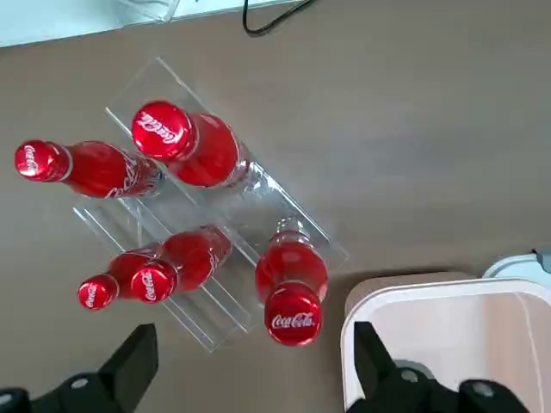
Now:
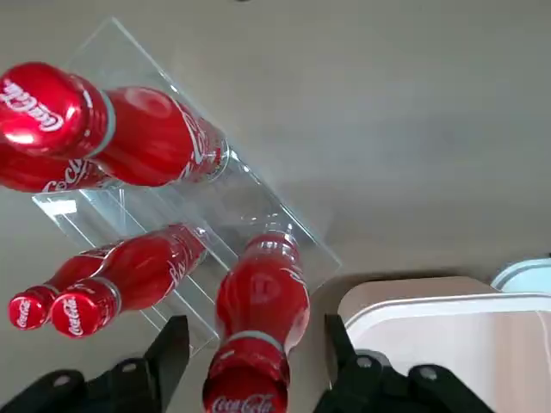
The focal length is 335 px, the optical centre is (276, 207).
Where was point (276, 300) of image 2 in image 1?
[306, 266]
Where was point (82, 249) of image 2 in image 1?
[117, 252]
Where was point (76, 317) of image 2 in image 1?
[151, 285]
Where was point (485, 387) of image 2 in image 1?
[482, 372]
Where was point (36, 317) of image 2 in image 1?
[101, 299]
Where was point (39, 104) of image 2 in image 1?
[163, 126]
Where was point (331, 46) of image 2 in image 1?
[334, 72]
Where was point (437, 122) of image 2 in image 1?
[428, 135]
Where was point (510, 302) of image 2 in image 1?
[494, 284]
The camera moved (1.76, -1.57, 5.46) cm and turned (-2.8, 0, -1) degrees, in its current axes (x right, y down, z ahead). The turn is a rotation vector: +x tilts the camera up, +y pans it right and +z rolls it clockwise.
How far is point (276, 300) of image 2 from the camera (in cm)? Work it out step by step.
Match in image 1: (306, 266)
Lens distortion: small
With the camera's turn undone = (306, 266) rotated by (2.8, 0, 1) degrees = (305, 250)
Disparity in y = 250 - 300 = -50 px
Pixels from centre = 250 - 207 = 43 px
Depth = (focal length * move down - pixels from centre * move ahead) / disparity = (335 * (-1.57) - 43 * 5.46) / (-50) = (-525.95 - 234.78) / (-50) = -760.73 / (-50) = 15.2 cm
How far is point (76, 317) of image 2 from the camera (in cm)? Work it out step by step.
Match in image 1: (151, 285)
Lens distortion: small
With the camera's turn undone = (151, 285) rotated by (2.8, 0, 1) degrees = (151, 266)
Disparity in x = 151 - 76 = 75 px
Pixels from centre = 151 - 276 = -125 px
Depth = (focal length * move right - pixels from centre * move ahead) / disparity = (335 * 1.76 - (-125) * 5.46) / 75 = (589.6 - (-682.5)) / 75 = 1272.1 / 75 = 17.0 cm
